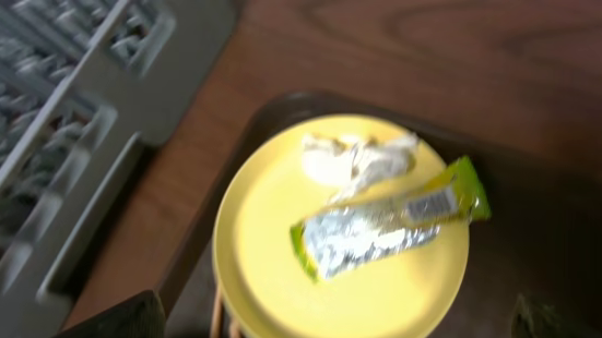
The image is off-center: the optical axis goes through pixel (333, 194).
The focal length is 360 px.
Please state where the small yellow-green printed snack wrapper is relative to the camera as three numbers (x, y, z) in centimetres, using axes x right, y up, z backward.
(1.5, -2.7, -24.6)

